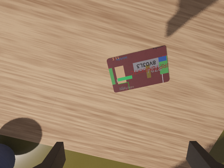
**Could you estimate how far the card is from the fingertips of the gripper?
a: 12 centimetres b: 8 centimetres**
a: 12 centimetres

